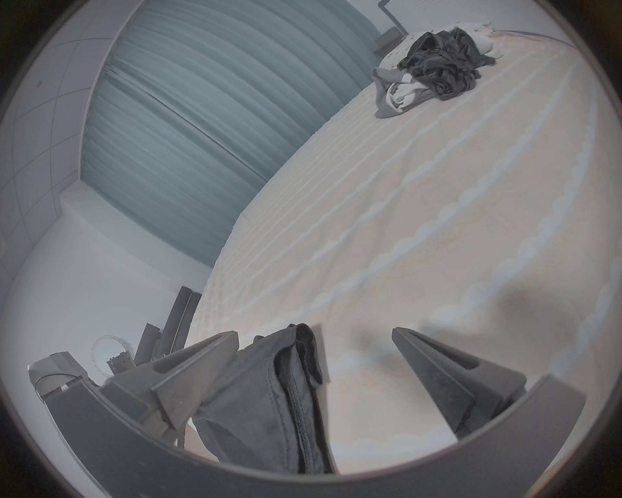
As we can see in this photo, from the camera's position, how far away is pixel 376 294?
151mm

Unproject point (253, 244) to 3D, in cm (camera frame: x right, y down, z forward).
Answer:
(-19.8, -1.8, 55.8)

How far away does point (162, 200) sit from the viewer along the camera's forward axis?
4.984ft

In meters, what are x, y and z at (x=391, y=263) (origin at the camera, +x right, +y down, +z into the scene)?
(0.079, 0.013, 0.156)

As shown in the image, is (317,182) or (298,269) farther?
(317,182)

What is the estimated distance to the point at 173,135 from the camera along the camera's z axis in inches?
43.29

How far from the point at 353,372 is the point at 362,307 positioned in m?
0.060

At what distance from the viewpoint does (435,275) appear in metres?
0.117

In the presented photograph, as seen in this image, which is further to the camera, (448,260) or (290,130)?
(290,130)

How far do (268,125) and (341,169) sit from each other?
4.257 ft

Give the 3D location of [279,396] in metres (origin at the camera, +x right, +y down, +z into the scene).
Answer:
(-0.026, 0.123, 0.112)

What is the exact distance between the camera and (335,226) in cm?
26.0

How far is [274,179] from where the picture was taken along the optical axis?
3.550ft

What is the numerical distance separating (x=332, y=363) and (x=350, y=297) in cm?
6.8

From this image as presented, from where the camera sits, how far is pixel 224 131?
118.7 centimetres

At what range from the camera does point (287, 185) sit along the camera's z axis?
0.655 m

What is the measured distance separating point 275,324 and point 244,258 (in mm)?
363

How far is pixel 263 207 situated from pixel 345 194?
0.574 meters

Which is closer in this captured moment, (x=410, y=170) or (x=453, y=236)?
(x=453, y=236)

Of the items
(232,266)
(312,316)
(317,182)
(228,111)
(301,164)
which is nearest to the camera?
(312,316)

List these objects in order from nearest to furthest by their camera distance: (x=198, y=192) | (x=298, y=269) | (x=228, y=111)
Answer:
(x=298, y=269)
(x=228, y=111)
(x=198, y=192)

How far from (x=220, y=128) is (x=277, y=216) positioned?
134.6cm

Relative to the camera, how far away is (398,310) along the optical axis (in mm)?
127
